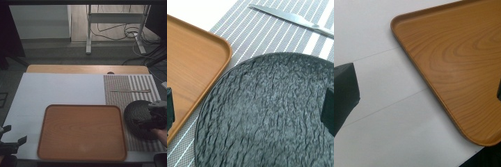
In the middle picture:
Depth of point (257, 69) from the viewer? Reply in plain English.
Depth: 19.7 centimeters.
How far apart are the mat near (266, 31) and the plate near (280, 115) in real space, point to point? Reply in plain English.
Straight line: 14.4 centimeters.
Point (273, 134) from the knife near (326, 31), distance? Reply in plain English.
Close to 18.7 centimeters.
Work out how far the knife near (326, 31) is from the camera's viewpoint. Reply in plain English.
I'd estimate 25.5 centimeters.
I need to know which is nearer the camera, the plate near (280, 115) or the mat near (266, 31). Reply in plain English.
The closer one is the plate.
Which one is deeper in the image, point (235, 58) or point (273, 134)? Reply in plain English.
The more distant is point (235, 58).
